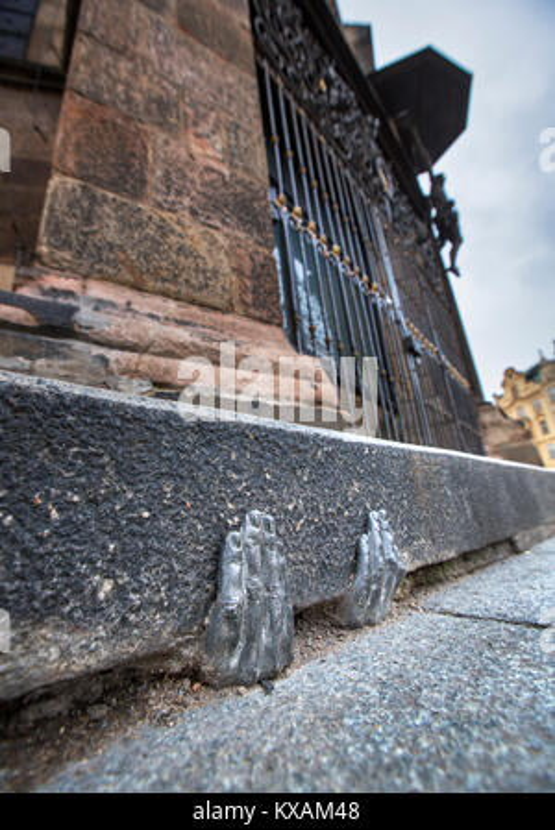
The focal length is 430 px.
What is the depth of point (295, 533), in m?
0.365
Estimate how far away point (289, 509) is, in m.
0.368
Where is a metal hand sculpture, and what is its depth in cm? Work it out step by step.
Pixel: (250, 609)
Edge pixels: (243, 684), (259, 512)
Size in pixels = sqrt((259 - 243)^2 + (684 - 512)^2) = 173 px
Real size ≈ 13.0 cm
Distance from the camera = focal length * real size / size in pixels = 430 * 13.0 / 173 = 32.3 cm
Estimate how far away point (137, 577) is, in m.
0.292
